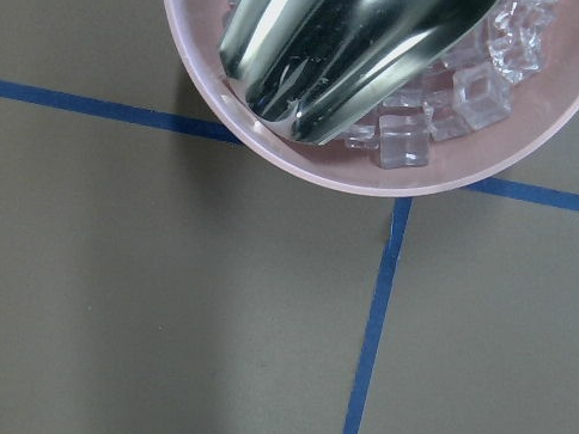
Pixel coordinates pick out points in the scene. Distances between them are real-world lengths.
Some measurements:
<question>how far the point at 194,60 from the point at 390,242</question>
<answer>Straight line: 168 mm.</answer>
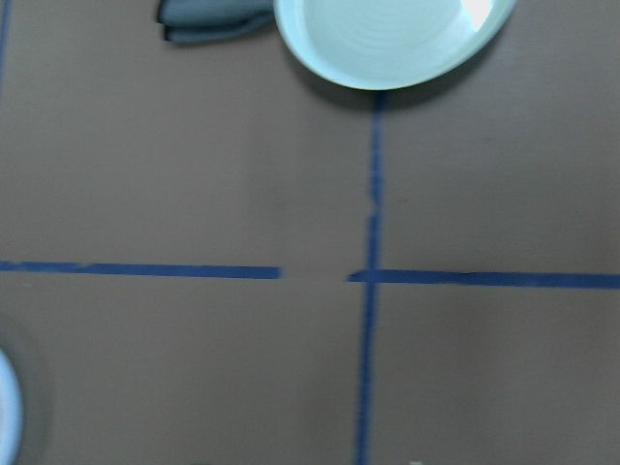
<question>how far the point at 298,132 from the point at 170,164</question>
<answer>Straight line: 110 mm.</answer>
